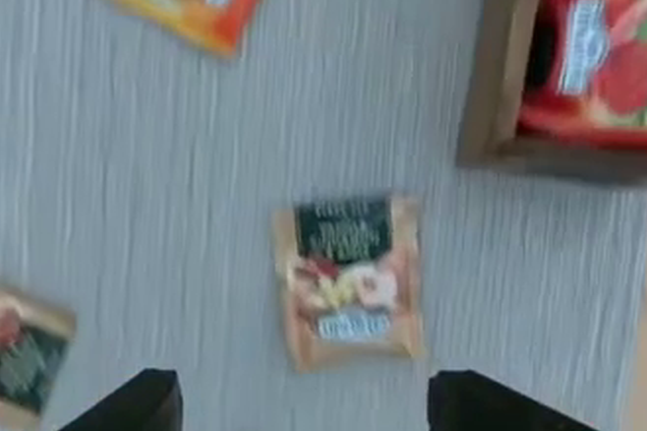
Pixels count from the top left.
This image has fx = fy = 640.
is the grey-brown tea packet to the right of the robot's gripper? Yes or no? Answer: yes
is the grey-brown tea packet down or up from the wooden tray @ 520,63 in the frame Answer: down
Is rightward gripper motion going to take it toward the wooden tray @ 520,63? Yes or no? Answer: yes
